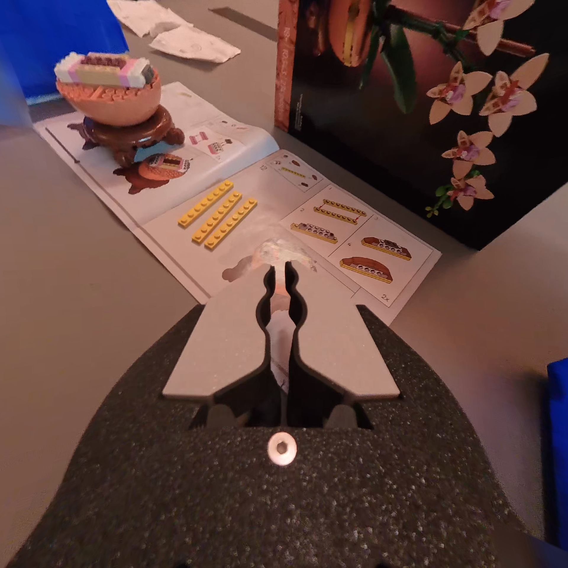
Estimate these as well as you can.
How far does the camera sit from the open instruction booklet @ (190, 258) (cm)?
~18.6 cm.

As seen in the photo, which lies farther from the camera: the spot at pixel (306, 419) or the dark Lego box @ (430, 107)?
The dark Lego box @ (430, 107).

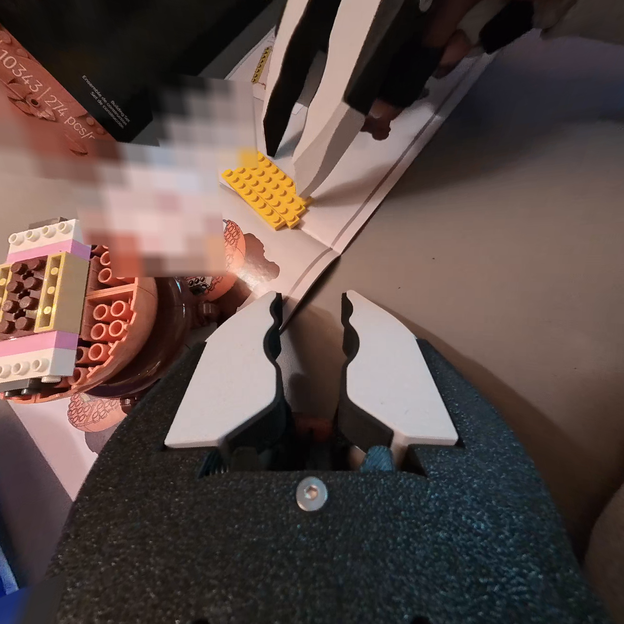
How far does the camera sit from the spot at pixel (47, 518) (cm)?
~14.1 cm.

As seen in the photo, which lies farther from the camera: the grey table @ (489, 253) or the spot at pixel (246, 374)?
The grey table @ (489, 253).

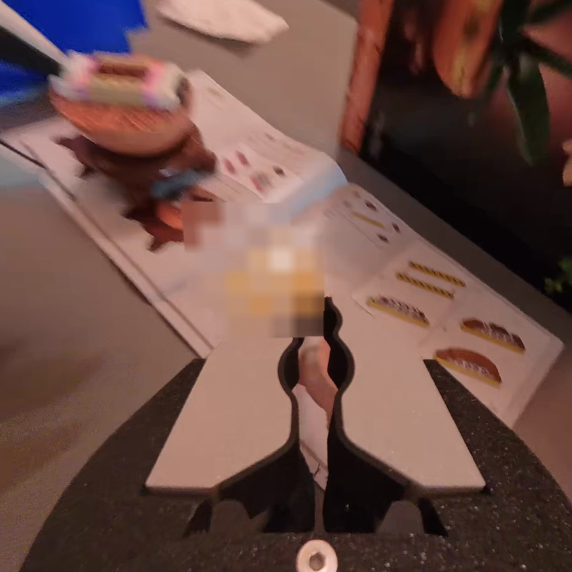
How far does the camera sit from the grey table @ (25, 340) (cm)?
~19.9 cm.

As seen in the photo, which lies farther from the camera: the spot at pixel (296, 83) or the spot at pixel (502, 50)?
The spot at pixel (296, 83).

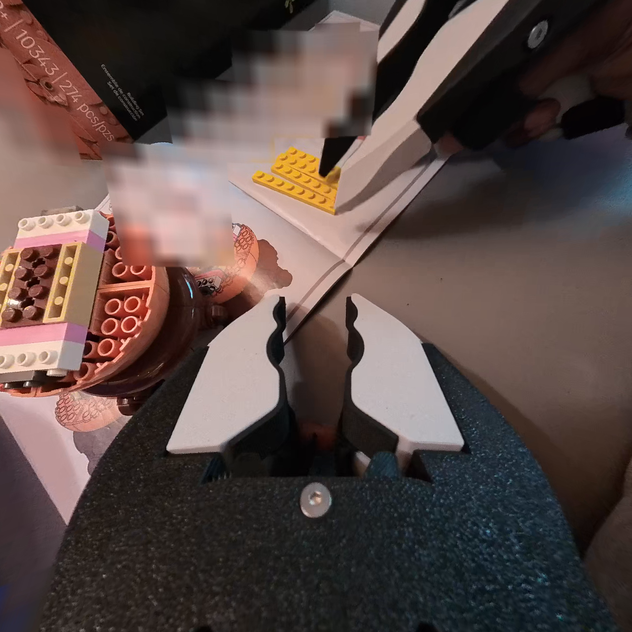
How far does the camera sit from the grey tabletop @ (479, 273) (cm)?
~15.1 cm.

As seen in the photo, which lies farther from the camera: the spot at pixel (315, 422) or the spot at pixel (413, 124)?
The spot at pixel (315, 422).

